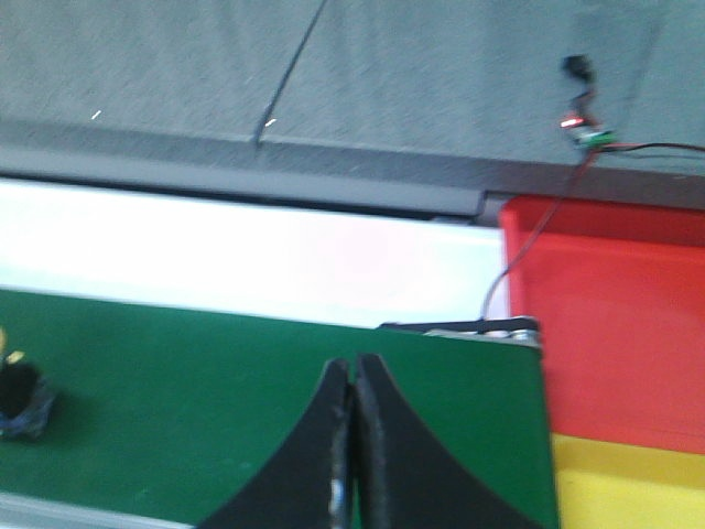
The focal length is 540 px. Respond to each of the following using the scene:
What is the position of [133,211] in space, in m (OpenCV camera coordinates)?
(-0.233, -0.044, 0.591)

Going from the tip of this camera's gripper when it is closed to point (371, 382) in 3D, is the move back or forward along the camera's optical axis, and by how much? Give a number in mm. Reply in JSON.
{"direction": "back", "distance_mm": 19}

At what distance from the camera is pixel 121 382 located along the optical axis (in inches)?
14.32

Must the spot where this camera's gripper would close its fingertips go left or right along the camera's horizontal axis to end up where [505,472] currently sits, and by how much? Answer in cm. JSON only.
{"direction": "right", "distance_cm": 8.8}

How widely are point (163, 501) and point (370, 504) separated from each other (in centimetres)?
28.4

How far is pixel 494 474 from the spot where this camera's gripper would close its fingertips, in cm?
24.0

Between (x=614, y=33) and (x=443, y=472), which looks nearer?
(x=443, y=472)

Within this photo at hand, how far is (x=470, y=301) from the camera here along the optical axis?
0.496m

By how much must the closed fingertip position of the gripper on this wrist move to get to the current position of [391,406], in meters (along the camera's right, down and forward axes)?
(0.004, -0.007, -0.027)

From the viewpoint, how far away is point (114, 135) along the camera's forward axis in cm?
54.0

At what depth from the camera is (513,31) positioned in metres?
0.673

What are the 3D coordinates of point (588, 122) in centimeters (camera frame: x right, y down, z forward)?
(22.2, -11.9, 50.6)

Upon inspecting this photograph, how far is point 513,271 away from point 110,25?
582mm

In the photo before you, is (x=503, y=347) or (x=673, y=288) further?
(x=673, y=288)

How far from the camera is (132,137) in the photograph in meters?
0.537

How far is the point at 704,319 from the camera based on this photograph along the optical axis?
1.573 ft

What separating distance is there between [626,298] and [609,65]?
0.275 metres

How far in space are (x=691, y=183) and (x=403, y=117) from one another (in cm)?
26.2

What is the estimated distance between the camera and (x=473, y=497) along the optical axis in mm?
65

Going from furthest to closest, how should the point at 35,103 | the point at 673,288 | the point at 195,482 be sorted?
1. the point at 35,103
2. the point at 673,288
3. the point at 195,482

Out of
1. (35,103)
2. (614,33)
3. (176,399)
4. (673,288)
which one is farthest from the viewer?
(614,33)

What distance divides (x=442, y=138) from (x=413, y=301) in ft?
0.511

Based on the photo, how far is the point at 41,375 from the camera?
35.9 centimetres

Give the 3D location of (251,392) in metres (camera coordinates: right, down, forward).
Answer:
(-0.064, 0.093, 0.357)

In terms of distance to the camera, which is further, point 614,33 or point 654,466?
point 614,33

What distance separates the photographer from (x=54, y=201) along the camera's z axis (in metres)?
0.604

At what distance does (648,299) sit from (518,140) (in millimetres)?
185
